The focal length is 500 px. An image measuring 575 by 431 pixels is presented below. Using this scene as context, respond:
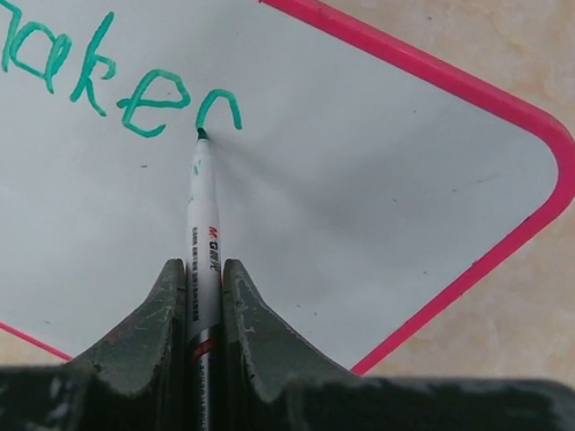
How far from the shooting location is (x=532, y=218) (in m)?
0.168

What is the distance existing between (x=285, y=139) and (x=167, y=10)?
0.055 m

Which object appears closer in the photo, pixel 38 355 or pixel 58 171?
pixel 58 171

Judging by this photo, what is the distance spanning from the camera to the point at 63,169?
0.670 ft

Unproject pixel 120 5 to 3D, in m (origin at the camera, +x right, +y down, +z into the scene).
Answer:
(-0.052, -0.066, 0.148)

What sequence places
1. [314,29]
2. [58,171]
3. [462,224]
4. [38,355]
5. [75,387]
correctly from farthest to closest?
[38,355]
[58,171]
[462,224]
[314,29]
[75,387]

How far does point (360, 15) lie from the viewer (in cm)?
37.7

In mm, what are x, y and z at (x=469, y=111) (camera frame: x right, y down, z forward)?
(51, -30, 149)

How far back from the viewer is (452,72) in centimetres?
14.5

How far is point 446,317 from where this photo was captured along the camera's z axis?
385mm

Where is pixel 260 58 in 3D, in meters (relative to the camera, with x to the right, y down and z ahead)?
(-0.008, -0.048, 0.151)

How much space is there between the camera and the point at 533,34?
0.396 m

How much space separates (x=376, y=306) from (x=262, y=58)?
0.376 feet

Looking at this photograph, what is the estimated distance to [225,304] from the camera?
10.5 cm

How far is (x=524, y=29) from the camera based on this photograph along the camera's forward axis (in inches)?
15.55

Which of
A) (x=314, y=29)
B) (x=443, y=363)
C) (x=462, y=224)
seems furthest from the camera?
(x=443, y=363)

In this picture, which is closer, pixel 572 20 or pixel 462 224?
pixel 462 224

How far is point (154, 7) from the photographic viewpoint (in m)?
0.147

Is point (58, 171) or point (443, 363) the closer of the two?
point (58, 171)

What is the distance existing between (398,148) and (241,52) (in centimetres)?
5.7

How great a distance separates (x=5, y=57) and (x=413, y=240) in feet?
0.538

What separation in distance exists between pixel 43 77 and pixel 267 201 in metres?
0.096
